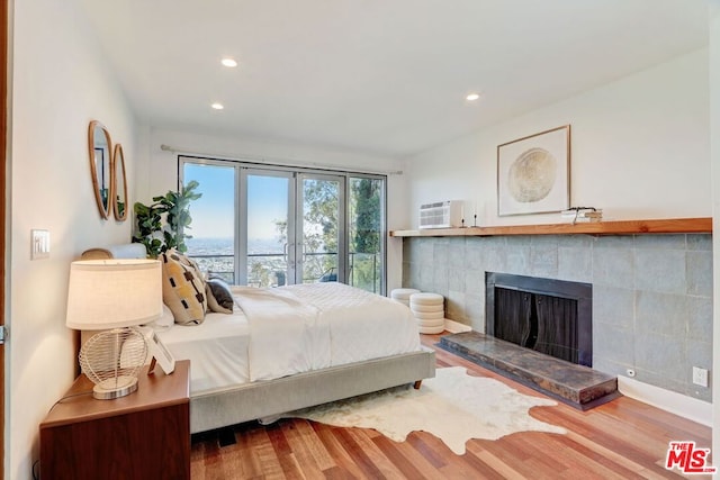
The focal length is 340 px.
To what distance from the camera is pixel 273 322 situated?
2.26m

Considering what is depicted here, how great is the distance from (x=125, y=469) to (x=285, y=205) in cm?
378

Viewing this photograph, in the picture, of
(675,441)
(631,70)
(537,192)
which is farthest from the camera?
(537,192)

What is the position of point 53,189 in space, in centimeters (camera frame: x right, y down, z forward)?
(-135, -22, 151)

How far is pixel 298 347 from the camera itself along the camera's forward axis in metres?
2.29

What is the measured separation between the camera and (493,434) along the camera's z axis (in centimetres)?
218

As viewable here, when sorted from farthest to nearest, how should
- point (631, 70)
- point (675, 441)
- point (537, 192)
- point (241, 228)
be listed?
point (241, 228) > point (537, 192) > point (631, 70) > point (675, 441)

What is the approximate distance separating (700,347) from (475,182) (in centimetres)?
261

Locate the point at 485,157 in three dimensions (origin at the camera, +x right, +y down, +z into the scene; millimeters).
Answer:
(1524, -998, 4172)

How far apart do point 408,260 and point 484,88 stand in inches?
119

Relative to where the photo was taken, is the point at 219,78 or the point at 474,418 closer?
the point at 474,418

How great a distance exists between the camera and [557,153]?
11.0 ft

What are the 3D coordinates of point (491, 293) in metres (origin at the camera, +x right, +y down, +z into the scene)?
(1.56, 0.64, 4.08)

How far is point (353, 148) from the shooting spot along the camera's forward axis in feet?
16.6

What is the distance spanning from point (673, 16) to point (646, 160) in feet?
3.45

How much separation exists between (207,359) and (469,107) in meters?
3.21

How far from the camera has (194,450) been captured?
2.04 metres

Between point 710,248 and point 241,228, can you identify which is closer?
point 710,248

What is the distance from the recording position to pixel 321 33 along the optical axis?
7.27 feet

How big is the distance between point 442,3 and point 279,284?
378 cm

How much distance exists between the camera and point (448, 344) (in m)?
3.84

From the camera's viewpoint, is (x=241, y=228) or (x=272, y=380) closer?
(x=272, y=380)

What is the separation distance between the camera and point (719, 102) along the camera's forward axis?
1663 mm
